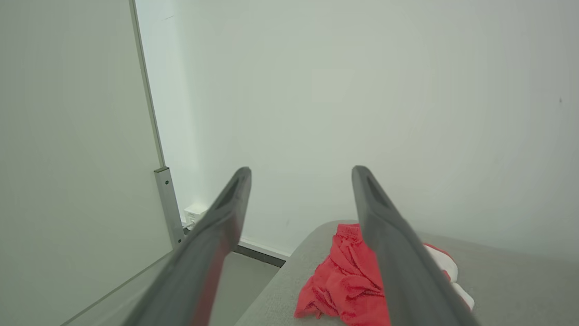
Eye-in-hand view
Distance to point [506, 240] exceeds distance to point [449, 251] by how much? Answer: 99 mm
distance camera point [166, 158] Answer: 849 mm
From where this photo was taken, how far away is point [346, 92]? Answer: 612 mm
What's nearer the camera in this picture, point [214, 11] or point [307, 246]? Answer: Point [307, 246]
